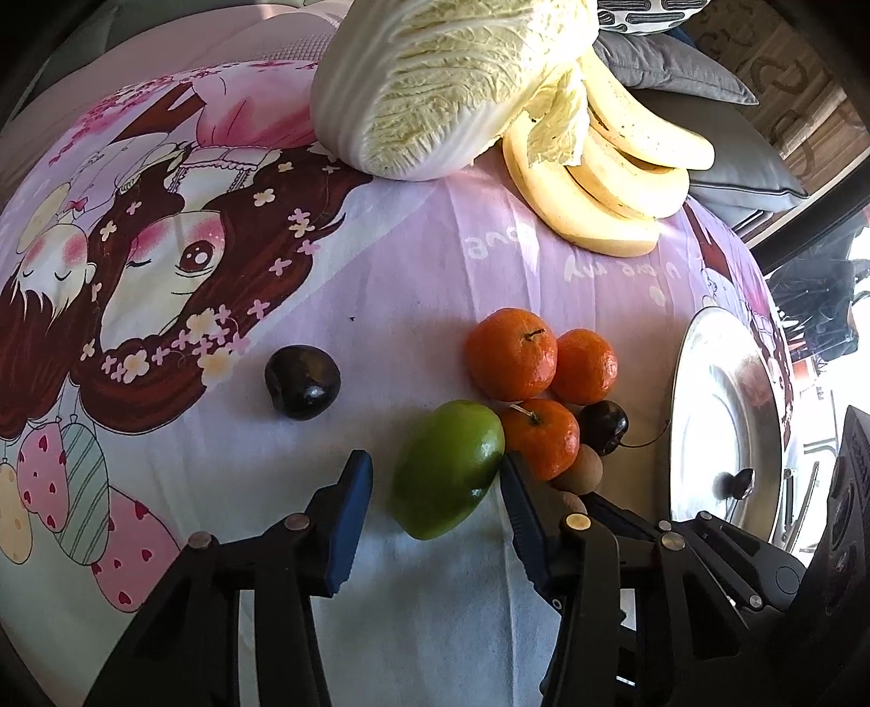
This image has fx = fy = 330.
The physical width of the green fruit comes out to 3.4 centimeters.
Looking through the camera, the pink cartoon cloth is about 16.0 centimeters away.
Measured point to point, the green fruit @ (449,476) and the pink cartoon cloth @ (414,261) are 10.5 centimeters apart.
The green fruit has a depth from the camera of 11.0 centimeters.
